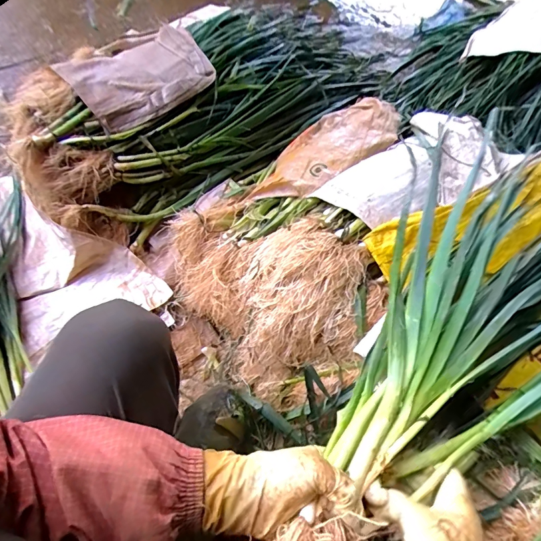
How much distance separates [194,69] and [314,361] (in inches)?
26.15

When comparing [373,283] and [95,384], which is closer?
[95,384]

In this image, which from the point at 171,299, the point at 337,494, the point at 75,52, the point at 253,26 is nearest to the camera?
the point at 337,494

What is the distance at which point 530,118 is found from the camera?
0.881m

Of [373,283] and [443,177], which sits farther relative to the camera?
[443,177]

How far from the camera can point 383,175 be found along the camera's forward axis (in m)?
0.654

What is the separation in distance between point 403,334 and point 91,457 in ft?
1.027

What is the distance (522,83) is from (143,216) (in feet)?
3.069

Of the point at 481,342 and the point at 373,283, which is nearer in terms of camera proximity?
the point at 481,342

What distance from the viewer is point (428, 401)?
1.221ft

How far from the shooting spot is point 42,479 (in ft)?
0.888

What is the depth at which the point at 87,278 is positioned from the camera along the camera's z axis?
0.759 meters

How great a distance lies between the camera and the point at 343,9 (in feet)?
4.531

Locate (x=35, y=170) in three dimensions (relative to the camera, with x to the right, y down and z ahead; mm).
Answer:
(-417, -177, 661)

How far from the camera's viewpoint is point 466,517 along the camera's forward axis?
308 mm

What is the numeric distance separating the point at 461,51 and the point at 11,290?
4.209 ft

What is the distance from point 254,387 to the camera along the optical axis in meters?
0.668

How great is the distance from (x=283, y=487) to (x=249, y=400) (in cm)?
35.8

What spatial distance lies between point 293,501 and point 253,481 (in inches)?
1.39

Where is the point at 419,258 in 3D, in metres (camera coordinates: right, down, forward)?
(0.182, -0.015, 0.457)

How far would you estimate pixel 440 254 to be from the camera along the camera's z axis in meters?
0.460

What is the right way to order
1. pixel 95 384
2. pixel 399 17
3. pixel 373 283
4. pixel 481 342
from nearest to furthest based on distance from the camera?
1. pixel 95 384
2. pixel 481 342
3. pixel 373 283
4. pixel 399 17

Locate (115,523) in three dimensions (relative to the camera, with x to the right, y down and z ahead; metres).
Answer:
(-0.114, 0.185, 0.272)
